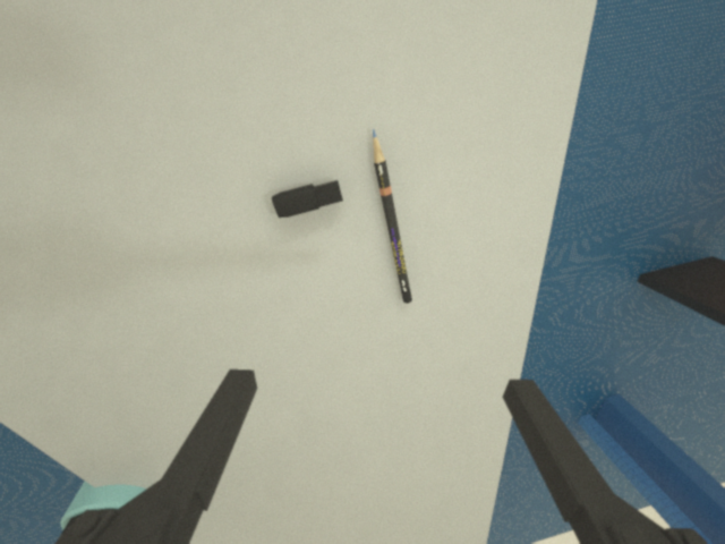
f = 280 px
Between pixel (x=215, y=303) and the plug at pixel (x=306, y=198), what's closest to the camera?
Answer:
The plug at pixel (x=306, y=198).
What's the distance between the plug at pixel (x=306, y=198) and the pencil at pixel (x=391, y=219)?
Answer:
6.4 cm.
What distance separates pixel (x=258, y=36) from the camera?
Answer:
15.2 cm.
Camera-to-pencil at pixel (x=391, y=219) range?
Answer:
20.8 cm.
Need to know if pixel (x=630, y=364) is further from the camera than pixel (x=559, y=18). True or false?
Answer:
True.
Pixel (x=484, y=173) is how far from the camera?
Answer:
21.2 cm.
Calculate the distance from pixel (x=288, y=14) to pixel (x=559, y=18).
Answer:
16.5 cm.
